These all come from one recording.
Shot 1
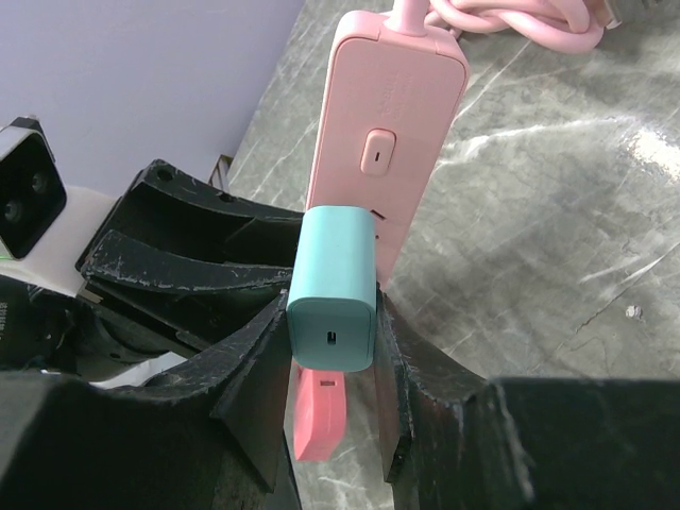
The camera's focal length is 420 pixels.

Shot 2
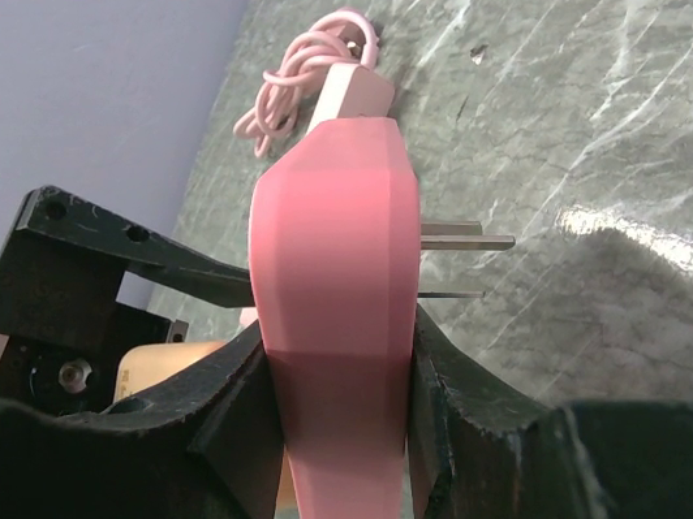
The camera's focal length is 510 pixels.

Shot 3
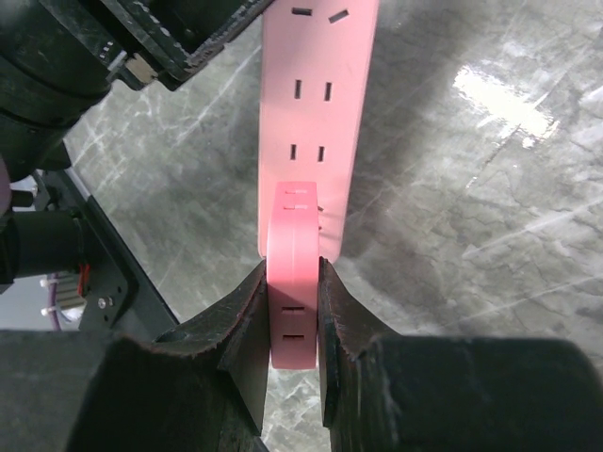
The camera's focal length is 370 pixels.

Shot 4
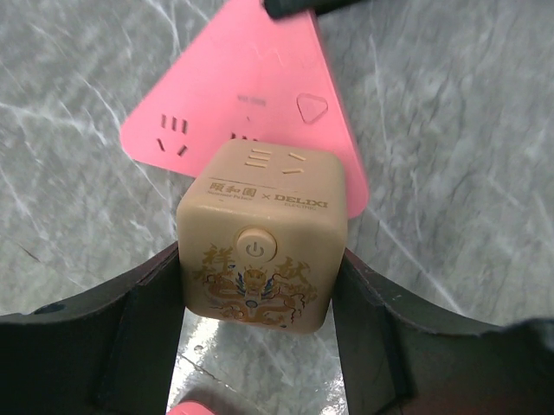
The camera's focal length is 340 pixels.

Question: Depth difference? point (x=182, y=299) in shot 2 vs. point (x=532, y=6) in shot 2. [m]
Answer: 0.377

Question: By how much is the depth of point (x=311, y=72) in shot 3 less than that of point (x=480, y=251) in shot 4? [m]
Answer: 0.062

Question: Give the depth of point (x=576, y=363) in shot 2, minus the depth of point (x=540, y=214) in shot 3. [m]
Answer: 0.044

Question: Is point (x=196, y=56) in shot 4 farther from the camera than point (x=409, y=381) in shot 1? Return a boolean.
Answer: True

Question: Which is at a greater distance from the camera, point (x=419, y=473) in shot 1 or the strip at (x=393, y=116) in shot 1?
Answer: strip at (x=393, y=116) in shot 1

